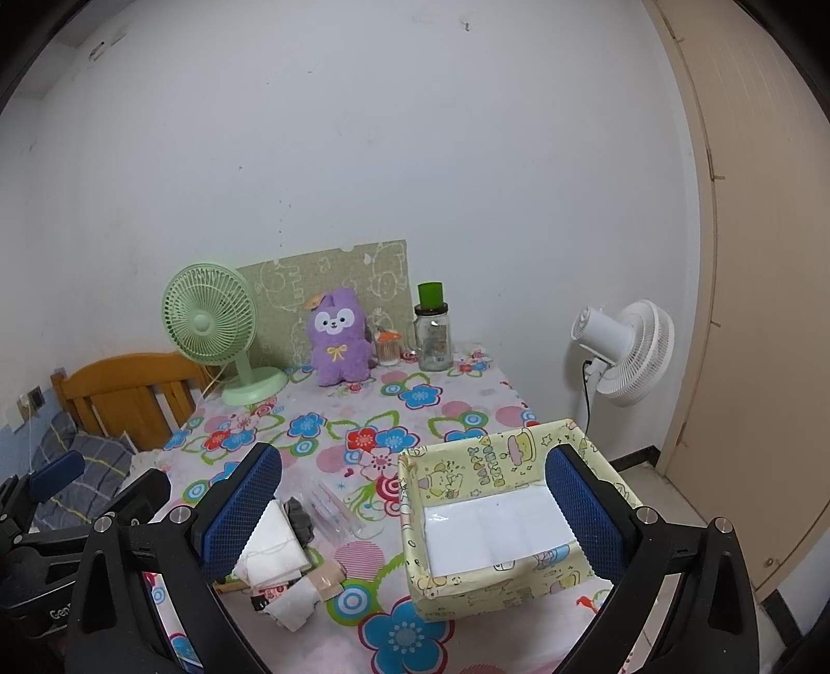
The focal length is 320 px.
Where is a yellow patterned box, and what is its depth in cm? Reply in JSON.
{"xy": [468, 469], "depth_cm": 32.0}
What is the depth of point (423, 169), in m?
0.662
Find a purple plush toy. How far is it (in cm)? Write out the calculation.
Position in the image: (341, 352)
Opposite edges: (310, 340), (365, 332)
Size in pixels = √((365 − 310)² + (340 − 332)²) = 56 px
Actual size ≈ 12.6 cm
Depth = focal length × actual size / size in pixels = 320 × 12.6 / 56 = 72.0 cm
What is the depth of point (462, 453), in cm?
31.4
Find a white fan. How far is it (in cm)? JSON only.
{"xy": [632, 345], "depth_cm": 65.6}
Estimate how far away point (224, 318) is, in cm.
52.8
